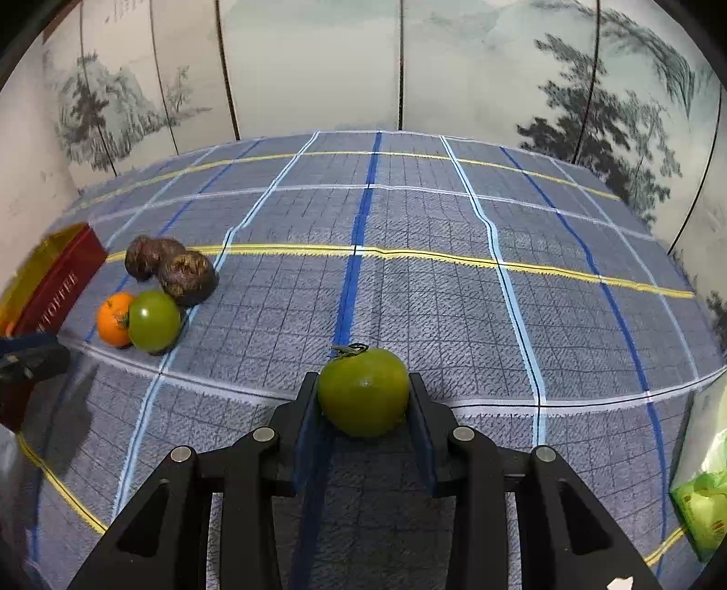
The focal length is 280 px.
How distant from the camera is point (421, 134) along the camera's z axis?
408 mm

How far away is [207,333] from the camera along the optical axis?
5.91 inches

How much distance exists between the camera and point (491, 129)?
0.593 meters

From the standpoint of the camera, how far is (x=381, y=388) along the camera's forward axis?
9.5cm

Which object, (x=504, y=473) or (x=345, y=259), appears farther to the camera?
(x=345, y=259)

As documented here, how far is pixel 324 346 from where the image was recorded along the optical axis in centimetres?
14.3

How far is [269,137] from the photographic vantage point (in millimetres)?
433

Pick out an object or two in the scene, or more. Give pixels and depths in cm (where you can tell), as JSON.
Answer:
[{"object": "green packet", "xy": [704, 492]}, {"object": "red tin", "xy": [57, 281]}, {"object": "blue checked tablecloth", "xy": [410, 281], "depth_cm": 17.4}, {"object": "green tomato", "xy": [363, 392], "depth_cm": 9.5}]

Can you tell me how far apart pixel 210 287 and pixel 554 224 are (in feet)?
1.004

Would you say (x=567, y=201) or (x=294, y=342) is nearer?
(x=294, y=342)

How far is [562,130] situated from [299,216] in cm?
72.3

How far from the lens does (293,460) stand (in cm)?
6.6

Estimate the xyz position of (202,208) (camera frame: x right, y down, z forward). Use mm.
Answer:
(-173, -95, 259)

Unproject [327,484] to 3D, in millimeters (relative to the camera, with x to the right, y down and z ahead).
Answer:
(-15, 77, 96)

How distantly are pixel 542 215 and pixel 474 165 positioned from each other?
4.88 inches

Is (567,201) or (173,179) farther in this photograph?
(173,179)

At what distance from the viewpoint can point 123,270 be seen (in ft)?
0.653

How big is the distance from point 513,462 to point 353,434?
0.061 metres
